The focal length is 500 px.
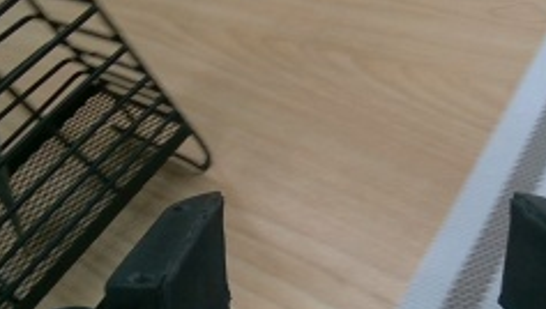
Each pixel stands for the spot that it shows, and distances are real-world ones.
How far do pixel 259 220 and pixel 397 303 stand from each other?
7.2 cm

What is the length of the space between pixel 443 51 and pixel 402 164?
7.0 cm

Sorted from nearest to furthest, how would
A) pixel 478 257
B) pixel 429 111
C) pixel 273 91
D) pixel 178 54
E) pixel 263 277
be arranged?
pixel 478 257 → pixel 263 277 → pixel 429 111 → pixel 273 91 → pixel 178 54

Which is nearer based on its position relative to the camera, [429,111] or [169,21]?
[429,111]

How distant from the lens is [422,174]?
0.200 m

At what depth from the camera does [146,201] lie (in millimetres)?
247

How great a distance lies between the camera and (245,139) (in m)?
0.251

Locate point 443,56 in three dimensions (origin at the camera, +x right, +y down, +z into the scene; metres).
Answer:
(0.082, -0.047, 0.238)

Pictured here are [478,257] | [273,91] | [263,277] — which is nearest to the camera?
[478,257]

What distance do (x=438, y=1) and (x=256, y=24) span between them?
107 mm

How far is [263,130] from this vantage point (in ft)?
0.820

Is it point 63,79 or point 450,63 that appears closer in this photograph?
point 450,63

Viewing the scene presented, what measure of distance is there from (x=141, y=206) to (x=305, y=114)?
0.297 feet

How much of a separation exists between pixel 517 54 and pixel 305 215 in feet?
0.401

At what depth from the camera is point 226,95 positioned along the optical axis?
0.278 metres

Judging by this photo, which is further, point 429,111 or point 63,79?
point 63,79

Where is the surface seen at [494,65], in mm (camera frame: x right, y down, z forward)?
(101, -40, 223)

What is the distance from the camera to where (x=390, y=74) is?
0.799ft

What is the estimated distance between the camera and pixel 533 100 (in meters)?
0.203

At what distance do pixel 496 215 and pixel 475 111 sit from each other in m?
0.054

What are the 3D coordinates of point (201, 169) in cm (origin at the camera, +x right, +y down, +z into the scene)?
(-3.4, 0.8, 24.6)

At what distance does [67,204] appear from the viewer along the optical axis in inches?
10.33

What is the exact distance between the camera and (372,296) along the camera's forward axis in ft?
0.572
